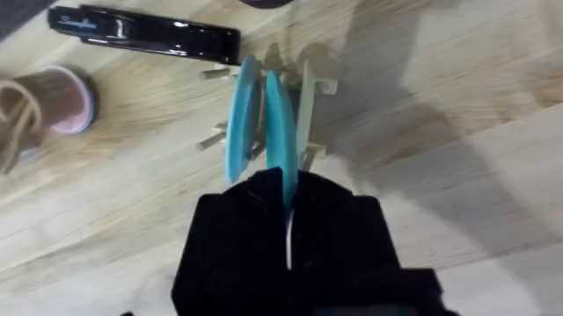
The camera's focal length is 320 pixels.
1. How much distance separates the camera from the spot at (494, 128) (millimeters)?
305
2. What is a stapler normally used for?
It is used to fasten sheets of paper together with staples.
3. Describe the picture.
A black gripper is at a small rack of blue and pale plates on a wood-look surface, with a black stapler and a small cup nearby.
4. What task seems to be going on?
A gripper seems to be placing a plate in a rack or taking it out.
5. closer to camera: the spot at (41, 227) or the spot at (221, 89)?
spot at (221, 89)
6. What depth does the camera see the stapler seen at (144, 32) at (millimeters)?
306
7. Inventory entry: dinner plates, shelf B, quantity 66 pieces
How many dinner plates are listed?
The entry lists 66 pieces.
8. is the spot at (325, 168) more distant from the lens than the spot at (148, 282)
nope
